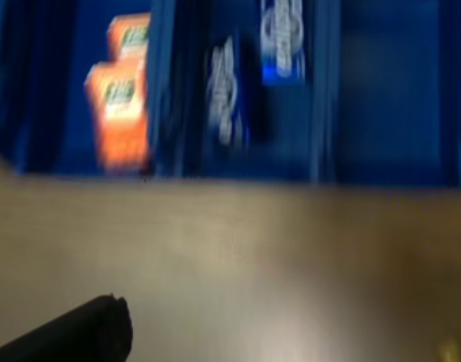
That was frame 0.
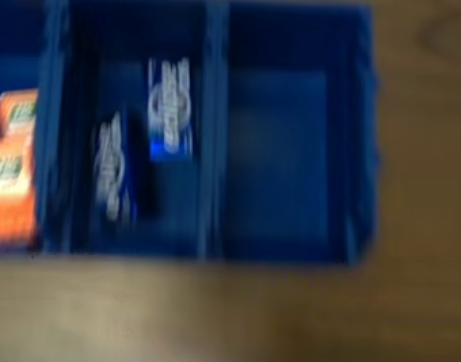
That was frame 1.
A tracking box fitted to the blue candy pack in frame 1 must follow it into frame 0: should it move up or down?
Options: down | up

up

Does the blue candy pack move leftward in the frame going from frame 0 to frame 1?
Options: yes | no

yes

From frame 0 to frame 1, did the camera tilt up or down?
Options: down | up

up

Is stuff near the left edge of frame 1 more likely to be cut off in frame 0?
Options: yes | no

no

